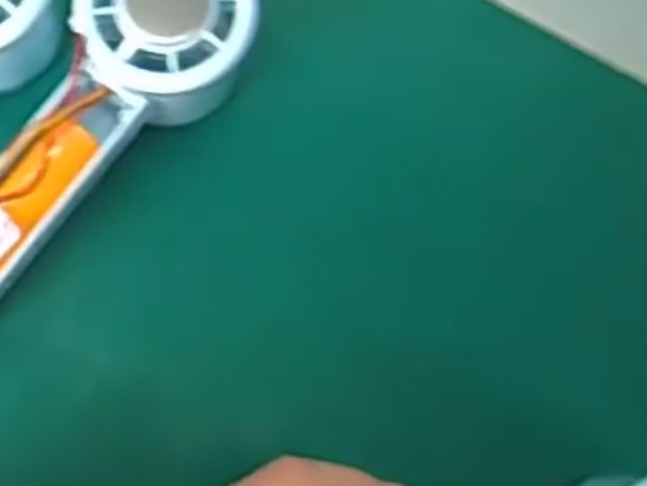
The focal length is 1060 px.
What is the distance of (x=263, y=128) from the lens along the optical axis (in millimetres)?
470

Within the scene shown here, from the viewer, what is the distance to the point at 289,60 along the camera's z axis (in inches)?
17.89

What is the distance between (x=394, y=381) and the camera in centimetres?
55.6

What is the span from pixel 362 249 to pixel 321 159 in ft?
0.193

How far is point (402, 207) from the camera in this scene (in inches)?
20.25

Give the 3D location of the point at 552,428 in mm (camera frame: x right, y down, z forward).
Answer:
(103, 85, 550)

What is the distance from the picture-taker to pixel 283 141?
0.479 meters

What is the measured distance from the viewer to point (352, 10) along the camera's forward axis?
446 millimetres

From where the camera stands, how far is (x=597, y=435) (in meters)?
0.545

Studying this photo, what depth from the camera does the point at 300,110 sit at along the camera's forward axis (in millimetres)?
472

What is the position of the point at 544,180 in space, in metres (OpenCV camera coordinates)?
(0.092, -0.029, 0.489)

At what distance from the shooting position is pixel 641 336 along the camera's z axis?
0.523 m

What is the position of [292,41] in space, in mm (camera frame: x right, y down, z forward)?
(-13, -86, 452)
